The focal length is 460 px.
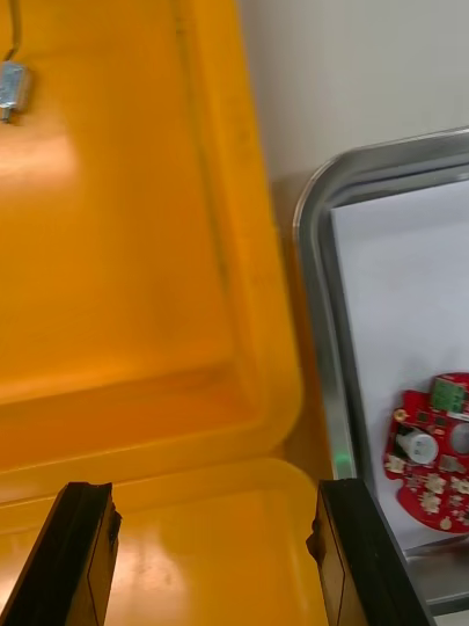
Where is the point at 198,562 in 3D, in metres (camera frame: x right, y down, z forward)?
(-0.022, 0.150, 0.282)

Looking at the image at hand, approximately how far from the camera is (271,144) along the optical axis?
23.3cm

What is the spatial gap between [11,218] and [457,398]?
262 millimetres

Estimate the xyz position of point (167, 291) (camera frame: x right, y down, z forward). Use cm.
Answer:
(-3.6, -1.2, 24.4)

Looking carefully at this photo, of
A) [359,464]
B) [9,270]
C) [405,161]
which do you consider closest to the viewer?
[405,161]

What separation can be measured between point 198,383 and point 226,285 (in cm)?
5.4

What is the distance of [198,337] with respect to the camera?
0.25 m

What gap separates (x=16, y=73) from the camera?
0.666ft

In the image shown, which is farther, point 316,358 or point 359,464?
point 359,464

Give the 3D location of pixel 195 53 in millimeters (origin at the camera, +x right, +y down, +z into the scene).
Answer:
(-17, -109, 184)

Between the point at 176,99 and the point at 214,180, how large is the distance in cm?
4.5

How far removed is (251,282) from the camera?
0.588 ft

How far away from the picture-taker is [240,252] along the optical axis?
0.18 m

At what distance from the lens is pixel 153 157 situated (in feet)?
0.75

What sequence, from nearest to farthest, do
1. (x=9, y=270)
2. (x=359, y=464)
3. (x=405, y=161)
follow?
1. (x=405, y=161)
2. (x=9, y=270)
3. (x=359, y=464)

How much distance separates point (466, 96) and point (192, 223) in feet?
0.52

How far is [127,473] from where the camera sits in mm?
195

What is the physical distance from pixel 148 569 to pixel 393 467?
0.16m

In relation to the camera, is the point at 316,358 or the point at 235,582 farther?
the point at 235,582

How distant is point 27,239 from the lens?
0.761 ft

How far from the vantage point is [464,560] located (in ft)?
0.94

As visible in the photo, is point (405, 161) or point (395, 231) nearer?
point (405, 161)

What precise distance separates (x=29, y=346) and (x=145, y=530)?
0.420ft
